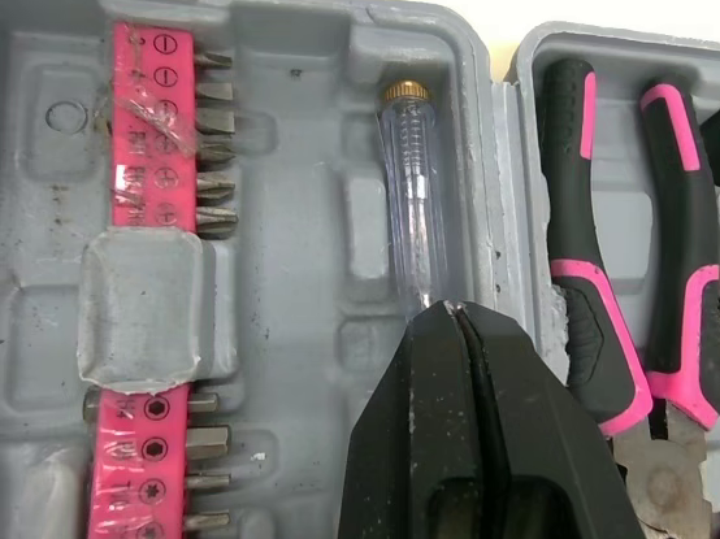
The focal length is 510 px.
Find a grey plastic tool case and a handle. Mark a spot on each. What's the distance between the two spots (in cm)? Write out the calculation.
Grey plastic tool case: at (313, 325), depth ≈ 11.2 cm
Handle: at (689, 357), depth ≈ 12.6 cm
Offset in the image plane ≈ 9.1 cm
Depth offset = 12.6 − 11.2 = 1.4 cm
Distance = √(offset in the image plane² + depth offset²) = √(9.1² + 1.4²) = 9.2 cm
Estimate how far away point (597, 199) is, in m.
0.138
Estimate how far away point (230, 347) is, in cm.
10.3
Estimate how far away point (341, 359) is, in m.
0.112
